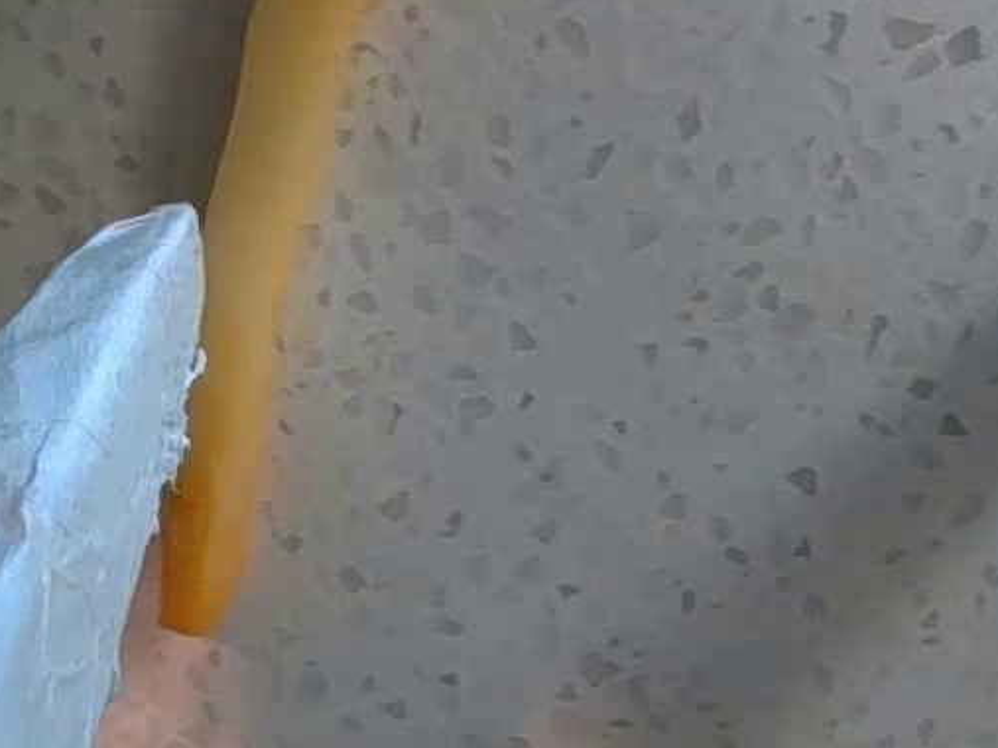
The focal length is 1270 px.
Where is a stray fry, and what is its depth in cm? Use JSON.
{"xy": [280, 164], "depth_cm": 12.9}
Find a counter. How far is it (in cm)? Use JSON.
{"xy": [839, 28], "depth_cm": 12.4}
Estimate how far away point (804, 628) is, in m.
0.140
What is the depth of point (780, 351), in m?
0.132
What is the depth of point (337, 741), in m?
0.150
